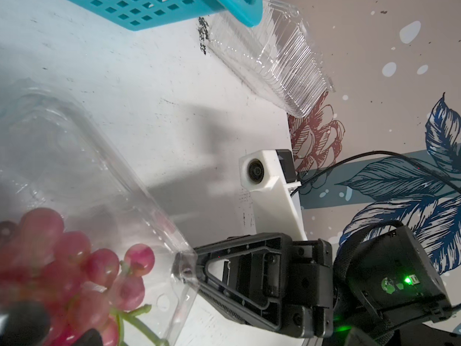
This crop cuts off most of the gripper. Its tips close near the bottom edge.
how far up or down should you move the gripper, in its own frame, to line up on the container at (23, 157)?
Up: 1.7 inches.

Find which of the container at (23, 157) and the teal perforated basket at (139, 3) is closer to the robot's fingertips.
The container.

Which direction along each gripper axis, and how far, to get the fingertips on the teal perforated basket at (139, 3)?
Left: 2.2 inches, up: 4.8 inches, forward: 5.7 inches.

